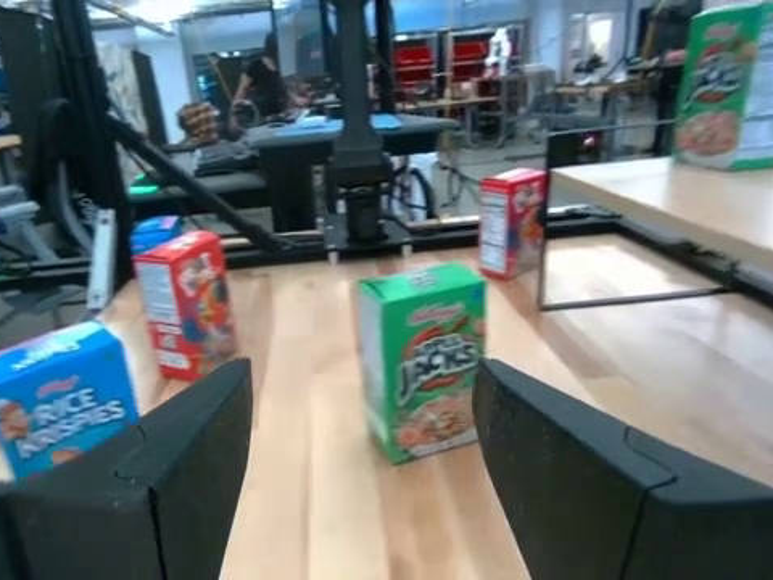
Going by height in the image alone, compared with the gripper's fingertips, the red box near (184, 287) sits higher.
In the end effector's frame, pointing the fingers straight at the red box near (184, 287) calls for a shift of 12.8 centimeters to the left and 9.9 centimeters down.
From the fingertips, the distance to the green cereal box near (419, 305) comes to 21.1 centimeters.
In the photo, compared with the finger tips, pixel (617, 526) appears lower.
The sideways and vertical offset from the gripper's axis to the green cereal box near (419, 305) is 5.0 centimeters to the right and 6.1 centimeters down.
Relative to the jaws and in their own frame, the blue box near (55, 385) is 15.2 centimeters to the left, 8.9 centimeters down and 14.8 centimeters forward.
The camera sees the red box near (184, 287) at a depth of 45.6 centimeters.
